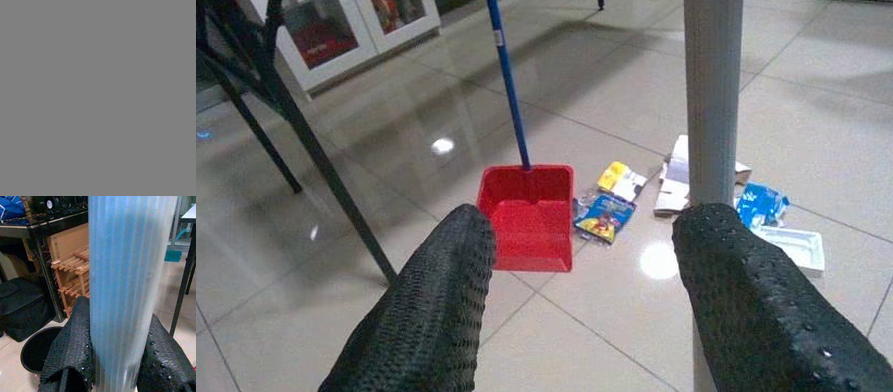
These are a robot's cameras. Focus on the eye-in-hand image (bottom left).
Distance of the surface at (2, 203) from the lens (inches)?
Looks like 42.1 inches.
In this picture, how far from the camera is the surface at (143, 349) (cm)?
Around 6.4 centimetres.
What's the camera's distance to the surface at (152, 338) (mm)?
Depth: 65 millimetres.
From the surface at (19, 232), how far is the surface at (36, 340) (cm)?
Around 62.4 centimetres.
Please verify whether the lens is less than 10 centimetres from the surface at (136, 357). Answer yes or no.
Yes
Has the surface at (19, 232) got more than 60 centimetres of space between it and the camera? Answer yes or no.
Yes
